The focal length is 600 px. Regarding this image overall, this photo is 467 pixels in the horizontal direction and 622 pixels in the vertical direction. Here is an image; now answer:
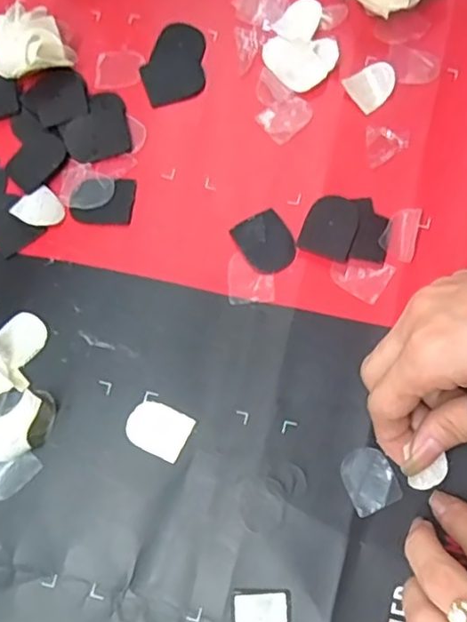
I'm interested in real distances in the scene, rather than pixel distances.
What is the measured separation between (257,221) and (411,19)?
0.506 ft

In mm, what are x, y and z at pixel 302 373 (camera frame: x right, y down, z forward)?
(36, 33, 302)

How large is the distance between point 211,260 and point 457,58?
184 millimetres

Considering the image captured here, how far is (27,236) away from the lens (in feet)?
1.131

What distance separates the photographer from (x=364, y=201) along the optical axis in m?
0.329

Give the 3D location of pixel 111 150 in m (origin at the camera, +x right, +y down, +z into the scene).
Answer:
(-0.064, -0.084, 0.355)

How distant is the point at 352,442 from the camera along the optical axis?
0.286 m

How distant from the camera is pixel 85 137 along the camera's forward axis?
0.359 meters

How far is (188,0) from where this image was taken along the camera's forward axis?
39.3 cm

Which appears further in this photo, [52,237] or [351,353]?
[52,237]

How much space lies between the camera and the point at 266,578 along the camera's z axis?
26.7 centimetres

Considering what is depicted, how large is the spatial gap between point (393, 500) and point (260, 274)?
135 mm

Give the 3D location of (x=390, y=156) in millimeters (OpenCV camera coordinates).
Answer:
(87, -82, 339)

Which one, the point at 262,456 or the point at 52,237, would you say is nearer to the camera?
the point at 262,456

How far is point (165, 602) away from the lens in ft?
0.889

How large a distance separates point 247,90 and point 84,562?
27.1 centimetres

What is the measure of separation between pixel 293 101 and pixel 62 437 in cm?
22.2

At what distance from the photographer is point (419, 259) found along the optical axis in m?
0.314

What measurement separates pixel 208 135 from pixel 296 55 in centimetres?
7.0

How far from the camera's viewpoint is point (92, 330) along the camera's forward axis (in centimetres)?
32.1
